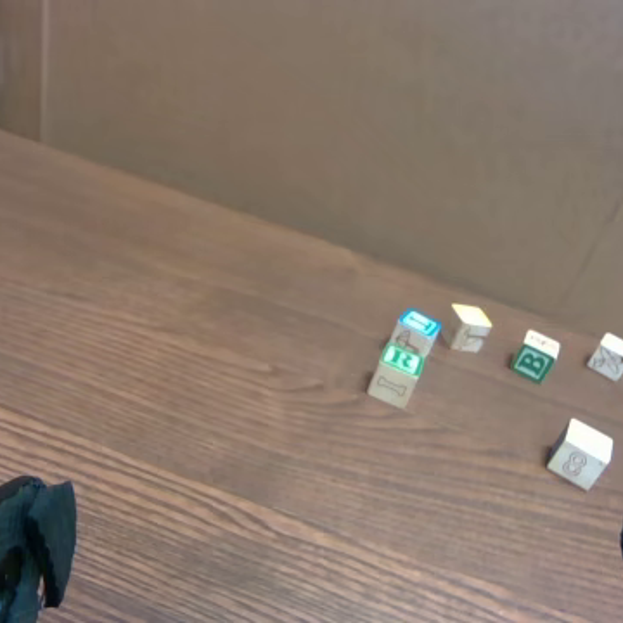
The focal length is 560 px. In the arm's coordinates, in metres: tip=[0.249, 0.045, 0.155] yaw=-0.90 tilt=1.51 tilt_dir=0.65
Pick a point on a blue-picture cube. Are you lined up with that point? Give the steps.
Blue-picture cube: pixel (419, 326)
Going straight down, the gripper lands: below the image
Offset right in the image ≈ 0.120 m
Offset up in the image ≈ 0.325 m
Image right, in the arm's axes = (cos(yaw), sin(yaw)) = (cos(-0.90), sin(-0.90)) = (0.622, -0.783)
Image up, in the arm's axes = (-sin(yaw), cos(yaw)) = (0.783, 0.622)
Move = offset right * image right + offset up * image up = 0.120 * (0.622, -0.783) + 0.325 * (0.783, 0.622) = (0.329, 0.108) m
New position = tip + move = (0.249, 0.045) + (0.329, 0.108) = (0.578, 0.153) m
Length of the move = sqrt(0.329^2 + 0.108^2) = 0.346 m
Lined up (within 0.02 m)? 0.346 >= 0.02, so no
